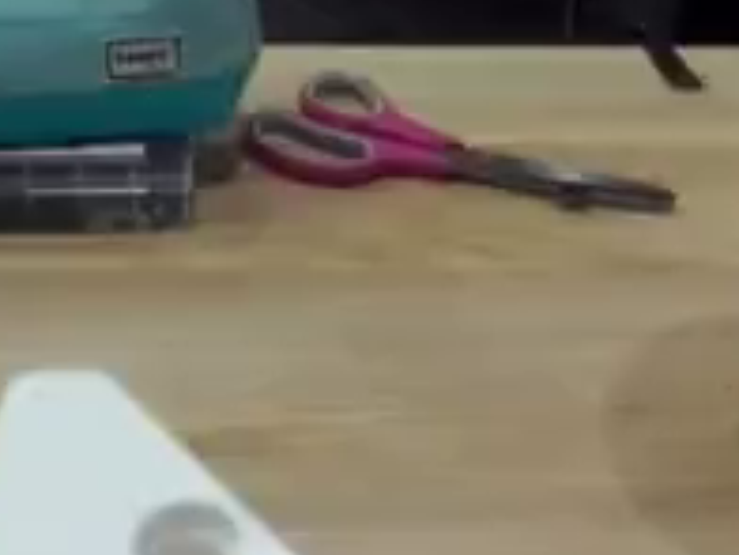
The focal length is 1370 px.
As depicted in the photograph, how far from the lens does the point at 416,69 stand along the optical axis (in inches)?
28.84

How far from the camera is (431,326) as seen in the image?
0.59m

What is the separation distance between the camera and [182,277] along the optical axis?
61.1 centimetres

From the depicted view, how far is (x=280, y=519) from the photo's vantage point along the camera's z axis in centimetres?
51.9

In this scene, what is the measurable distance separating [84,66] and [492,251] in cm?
20.1

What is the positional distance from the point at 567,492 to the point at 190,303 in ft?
0.60

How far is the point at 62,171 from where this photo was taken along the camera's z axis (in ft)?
2.03

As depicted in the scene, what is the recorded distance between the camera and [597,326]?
1.955 ft

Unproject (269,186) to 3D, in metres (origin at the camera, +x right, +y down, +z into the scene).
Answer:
(-0.048, -0.044, 0.659)

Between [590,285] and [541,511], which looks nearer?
[541,511]

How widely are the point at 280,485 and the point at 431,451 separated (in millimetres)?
61

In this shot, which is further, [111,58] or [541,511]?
[111,58]

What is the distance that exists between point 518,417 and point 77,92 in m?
0.24

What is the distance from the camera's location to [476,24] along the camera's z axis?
2379 millimetres

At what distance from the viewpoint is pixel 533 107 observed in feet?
2.33

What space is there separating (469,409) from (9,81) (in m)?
0.25

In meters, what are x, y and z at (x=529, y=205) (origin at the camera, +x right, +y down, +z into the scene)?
(0.076, -0.034, 0.651)

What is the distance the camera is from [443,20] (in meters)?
2.39

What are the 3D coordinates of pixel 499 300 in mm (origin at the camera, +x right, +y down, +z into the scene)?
(57, 10, 606)

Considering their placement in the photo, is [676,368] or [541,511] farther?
[676,368]

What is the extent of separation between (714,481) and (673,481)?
0.053 ft
